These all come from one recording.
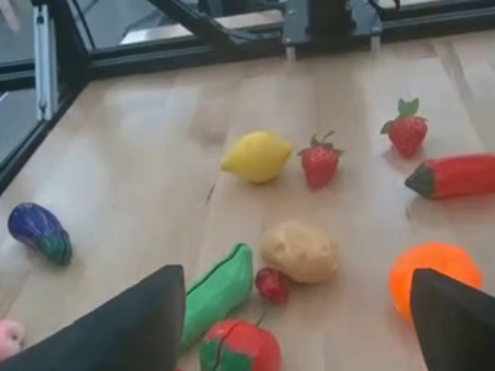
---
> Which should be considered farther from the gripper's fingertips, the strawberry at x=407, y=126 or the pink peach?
the strawberry
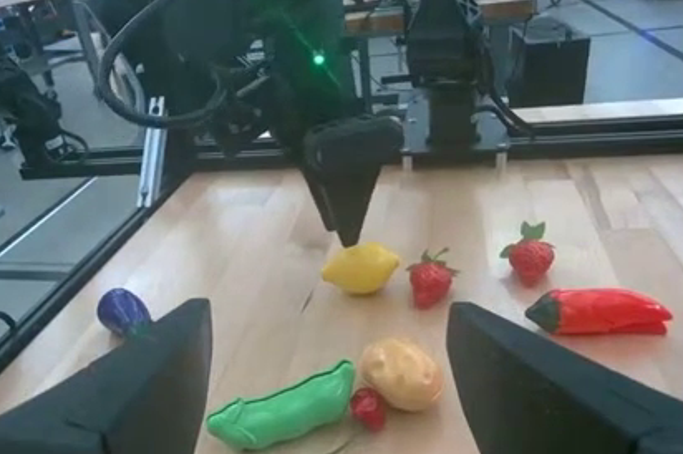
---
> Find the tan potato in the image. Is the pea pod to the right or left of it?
left
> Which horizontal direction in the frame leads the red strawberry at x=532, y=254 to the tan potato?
left
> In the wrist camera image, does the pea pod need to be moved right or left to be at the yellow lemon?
right
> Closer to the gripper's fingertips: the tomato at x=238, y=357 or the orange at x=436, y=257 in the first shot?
the tomato
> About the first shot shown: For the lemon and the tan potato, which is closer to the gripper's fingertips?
the tan potato
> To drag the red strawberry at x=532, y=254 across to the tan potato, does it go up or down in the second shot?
down
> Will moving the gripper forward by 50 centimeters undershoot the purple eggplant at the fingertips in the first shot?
nope
